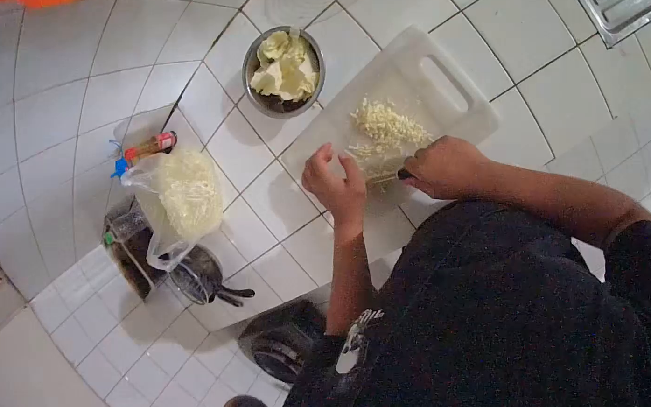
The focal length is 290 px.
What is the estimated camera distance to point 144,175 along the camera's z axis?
0.580 m

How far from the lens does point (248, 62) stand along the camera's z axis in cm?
47.6

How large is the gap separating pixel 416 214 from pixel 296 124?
300mm

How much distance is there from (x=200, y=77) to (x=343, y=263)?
1.779 feet

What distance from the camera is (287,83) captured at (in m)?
0.476

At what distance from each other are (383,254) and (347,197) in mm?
171

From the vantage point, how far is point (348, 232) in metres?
0.502

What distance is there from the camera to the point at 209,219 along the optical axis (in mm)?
688

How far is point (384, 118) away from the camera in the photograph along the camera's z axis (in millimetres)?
475

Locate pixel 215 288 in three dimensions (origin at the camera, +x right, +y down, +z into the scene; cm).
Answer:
(-34.4, 26.0, 81.5)

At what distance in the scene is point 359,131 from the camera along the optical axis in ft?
1.677

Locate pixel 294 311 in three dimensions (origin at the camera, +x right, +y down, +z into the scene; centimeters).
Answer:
(-10.7, 35.0, 88.8)

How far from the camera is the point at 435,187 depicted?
15.23 inches

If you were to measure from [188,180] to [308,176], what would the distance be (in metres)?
0.313

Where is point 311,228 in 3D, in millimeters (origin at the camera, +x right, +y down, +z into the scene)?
(-33, 57, 656)

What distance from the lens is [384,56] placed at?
441 millimetres
